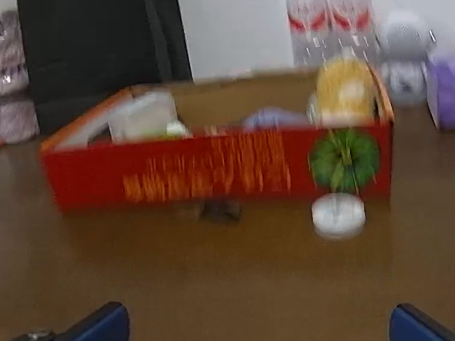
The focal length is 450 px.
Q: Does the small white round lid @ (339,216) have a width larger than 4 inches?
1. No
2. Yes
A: 1.
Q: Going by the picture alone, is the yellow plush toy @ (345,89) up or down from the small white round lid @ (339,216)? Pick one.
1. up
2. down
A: 1.
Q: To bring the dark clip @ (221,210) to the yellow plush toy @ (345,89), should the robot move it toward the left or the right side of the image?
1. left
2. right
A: 2.
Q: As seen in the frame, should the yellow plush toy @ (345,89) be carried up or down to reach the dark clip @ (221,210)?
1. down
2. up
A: 1.
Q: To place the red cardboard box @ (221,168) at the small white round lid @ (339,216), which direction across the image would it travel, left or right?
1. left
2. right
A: 2.
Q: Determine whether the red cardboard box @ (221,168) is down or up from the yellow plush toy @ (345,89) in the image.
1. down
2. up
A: 1.
